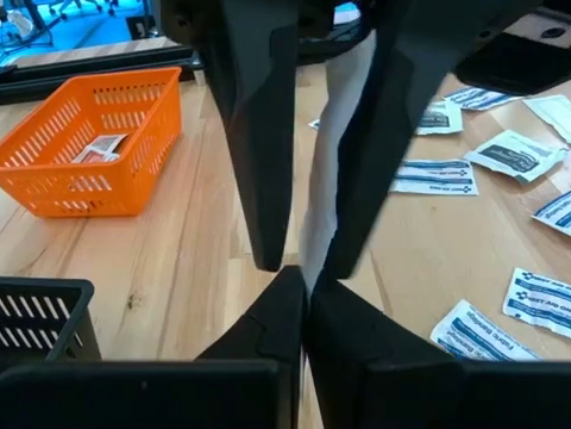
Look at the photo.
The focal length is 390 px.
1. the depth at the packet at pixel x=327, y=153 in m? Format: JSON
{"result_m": 0.095}
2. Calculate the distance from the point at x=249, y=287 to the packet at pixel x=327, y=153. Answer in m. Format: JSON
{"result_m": 0.152}
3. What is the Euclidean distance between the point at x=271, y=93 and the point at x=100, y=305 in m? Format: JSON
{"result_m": 0.199}
